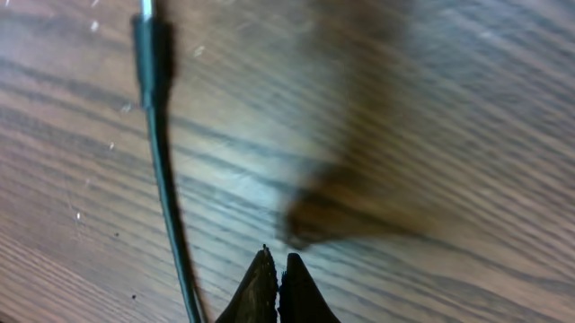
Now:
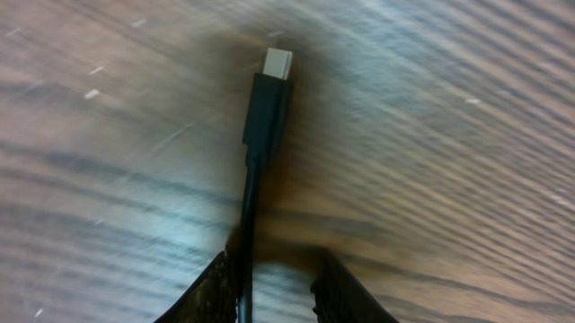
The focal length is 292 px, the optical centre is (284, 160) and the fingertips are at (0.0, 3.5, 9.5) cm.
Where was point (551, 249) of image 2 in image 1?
[569, 222]
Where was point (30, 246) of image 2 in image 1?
[65, 161]
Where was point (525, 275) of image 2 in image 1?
[530, 246]
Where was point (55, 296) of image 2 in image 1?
[88, 204]
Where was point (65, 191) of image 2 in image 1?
[84, 117]
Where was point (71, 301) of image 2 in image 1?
[99, 209]
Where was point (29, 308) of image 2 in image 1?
[72, 211]
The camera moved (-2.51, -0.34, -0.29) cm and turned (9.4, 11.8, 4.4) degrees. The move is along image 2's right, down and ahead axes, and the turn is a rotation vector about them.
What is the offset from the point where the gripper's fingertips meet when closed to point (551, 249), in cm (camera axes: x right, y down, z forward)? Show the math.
In image 1: (569, 222)
Lens distortion: small
With the camera's turn undone = (569, 222) rotated by (-9.4, -11.8, -4.4) degrees = (483, 242)
Disparity in x = 483 - 551 = -68 px
Pixels from centre = 483 - 284 = 199 px
Depth = (focal length · move right - pixels from centre · move ahead) / disparity = (292 · (-2.51) - 199 · (-0.29)) / (-68) = (-732.92 - (-57.71)) / (-68) = -675.21 / (-68) = 9.9 cm
Right of the camera = (x - centre x) · depth / focal length = (551 - 284) · 9.9 / 292 = 9.1 cm
Down from the camera = (y - centre y) · depth / focal length = (249 - 160) · 9.9 / 292 = 3.0 cm
Offset = (right, down, depth) - fingertips = (9.1, 3.0, 9.9) - (0.0, 3.5, 9.5) = (9.1, -0.5, 0.4) cm
Would closing now pinch that exact spot? no
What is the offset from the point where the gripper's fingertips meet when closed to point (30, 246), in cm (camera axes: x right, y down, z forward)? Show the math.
In image 1: (65, 161)
Lens distortion: small
With the camera's turn undone = (65, 161) rotated by (-9.4, -11.8, -4.4) degrees = (-52, 239)
Disparity in x = -52 - 30 = -82 px
Pixels from centre = -52 - 284 = -336 px
Depth = (focal length · move right - pixels from centre · move ahead) / disparity = (292 · (-2.51) - (-336) · (-0.29)) / (-82) = (-732.92 - 97.44) / (-82) = -830.36 / (-82) = 10.1 cm
Right of the camera = (x - centre x) · depth / focal length = (30 - 284) · 10.1 / 292 = -8.8 cm
Down from the camera = (y - centre y) · depth / focal length = (246 - 160) · 10.1 / 292 = 3.0 cm
Offset = (right, down, depth) - fingertips = (-8.8, 3.0, 10.1) - (0.0, 3.5, 9.5) = (-8.8, -0.5, 0.6) cm
Would closing now pinch that exact spot? no
